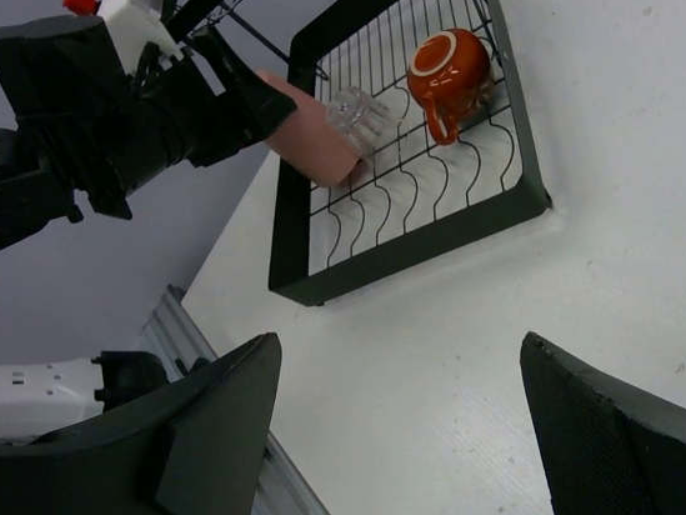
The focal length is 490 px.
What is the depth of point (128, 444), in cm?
6.8
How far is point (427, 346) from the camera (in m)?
0.446
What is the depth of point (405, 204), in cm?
51.8
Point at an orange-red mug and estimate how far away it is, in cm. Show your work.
Position in the image: (449, 81)
Opposite edges: (425, 111), (476, 37)
Span in the image = √((476 - 425)² + (111 - 37)²) = 90 px
Real span ≈ 7.9 cm
Depth = focal length · real span / span in the image = 490 · 7.9 / 90 = 43.0 cm
